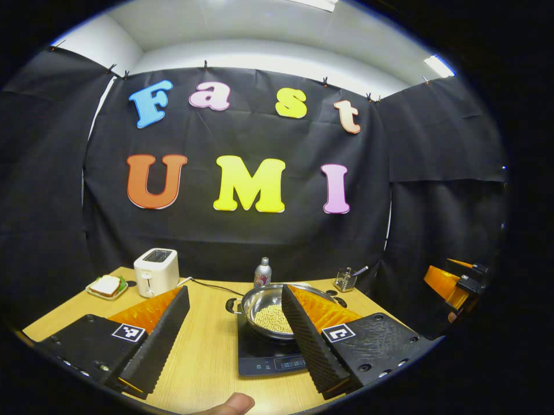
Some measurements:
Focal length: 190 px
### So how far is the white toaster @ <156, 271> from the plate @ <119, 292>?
about 20.2 cm

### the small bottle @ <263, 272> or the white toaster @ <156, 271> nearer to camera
the white toaster

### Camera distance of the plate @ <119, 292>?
about 39.7 cm

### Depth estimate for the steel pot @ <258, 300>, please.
about 44.6 cm

